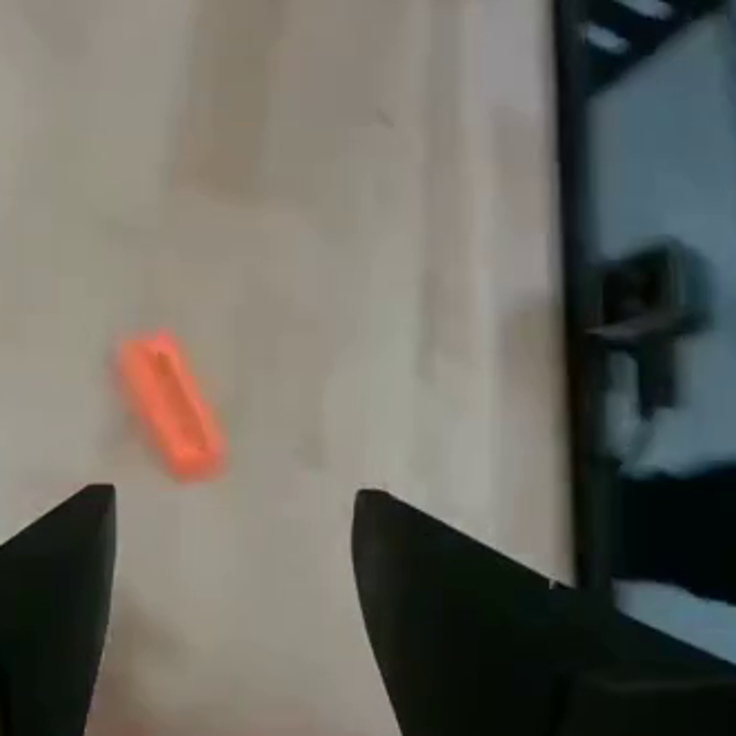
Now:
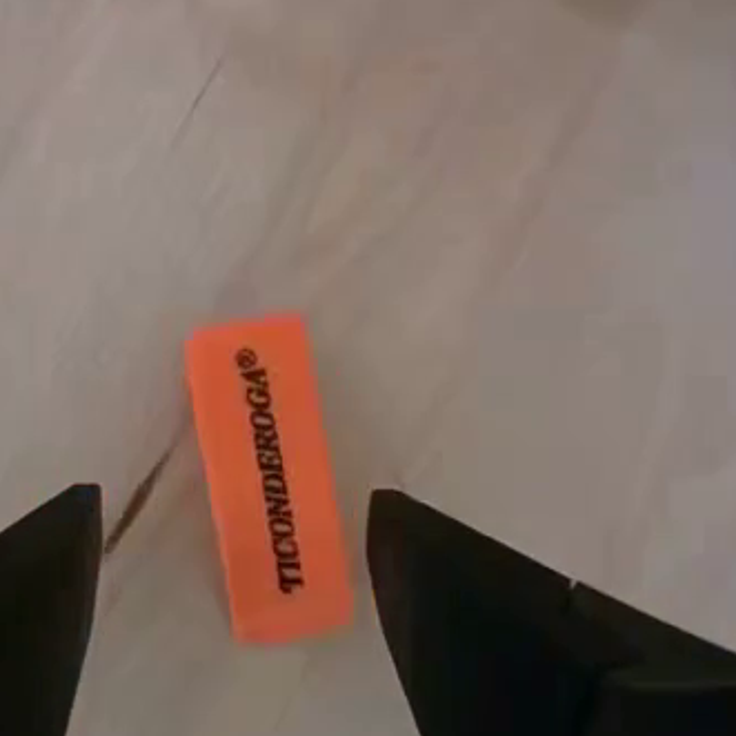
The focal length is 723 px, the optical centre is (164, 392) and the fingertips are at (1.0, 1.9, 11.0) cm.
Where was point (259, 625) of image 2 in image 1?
[182, 476]
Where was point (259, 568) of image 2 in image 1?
[177, 447]
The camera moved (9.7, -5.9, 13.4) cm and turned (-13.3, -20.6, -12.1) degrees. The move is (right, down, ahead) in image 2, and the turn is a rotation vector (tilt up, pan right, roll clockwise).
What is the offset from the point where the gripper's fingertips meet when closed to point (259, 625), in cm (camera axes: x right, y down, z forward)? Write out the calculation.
In image 1: (182, 476)
Lens distortion: small
With the camera's turn undone = (182, 476) rotated by (13.3, 20.6, 12.1) degrees = (454, 338)
Shift in y = 338 − 625 = -287 px
Pixels from centre = 338 − 392 = -54 px
Depth = (focal length × move down − pixels from centre × move ahead) / shift = (723 × (-5.9) − (-54) × 13.4) / (-287) = (-4265.7 − (-723.6)) / (-287) = -3542.1 / (-287) = 12.3 cm
Right of the camera = (x − centre x) × depth / focal length = (259 − 164) × 12.3 / 723 = 1.6 cm
Down from the camera = (y − centre y) × depth / focal length = (625 − 392) × 12.3 / 723 = 4.0 cm
Offset = (right, down, depth) − fingertips = (1.6, 4.0, 12.3) − (1.0, 1.9, 11.0) = (0.6, 2.1, 1.3) cm
If I closed now, would that point be between the fingertips? no
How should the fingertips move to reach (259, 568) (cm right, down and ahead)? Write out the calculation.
In image 1: (177, 447)
Lens distortion: small
With the camera's turn undone = (177, 447) rotated by (13.3, 20.6, 12.1) degrees = (457, 306)
Shift in y = 306 − 568 = -262 px
Pixels from centre = 306 − 392 = -86 px
Depth = (focal length × move down − pixels from centre × move ahead) / shift = (723 × (-5.9) − (-86) × 13.4) / (-262) = (-4265.7 − (-1152.4)) / (-262) = -3113.3 / (-262) = 11.9 cm
Right of the camera = (x − centre x) × depth / focal length = (259 − 164) × 11.9 / 723 = 1.6 cm
Down from the camera = (y − centre y) × depth / focal length = (568 − 392) × 11.9 / 723 = 2.9 cm
Offset = (right, down, depth) − fingertips = (1.6, 2.9, 11.9) − (1.0, 1.9, 11.0) = (0.6, 1.0, 0.9) cm
If I closed now, would that point be between the fingertips? maybe
